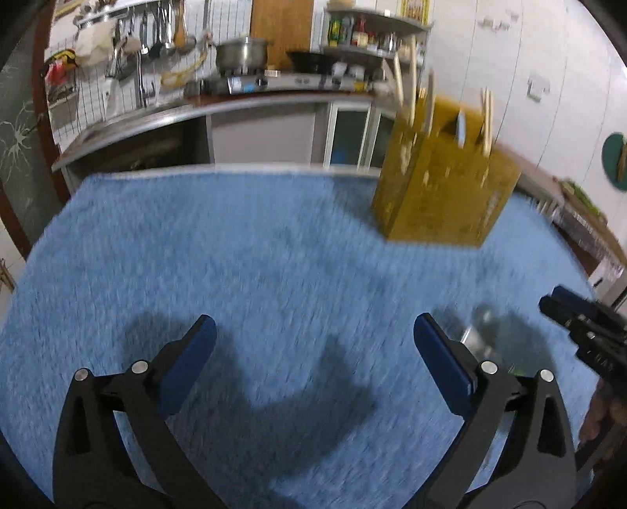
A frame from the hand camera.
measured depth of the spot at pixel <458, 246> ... 0.27 m
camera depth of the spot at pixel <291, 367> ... 0.15 m
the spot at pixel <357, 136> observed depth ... 1.28 m
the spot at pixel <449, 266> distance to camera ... 0.25 m
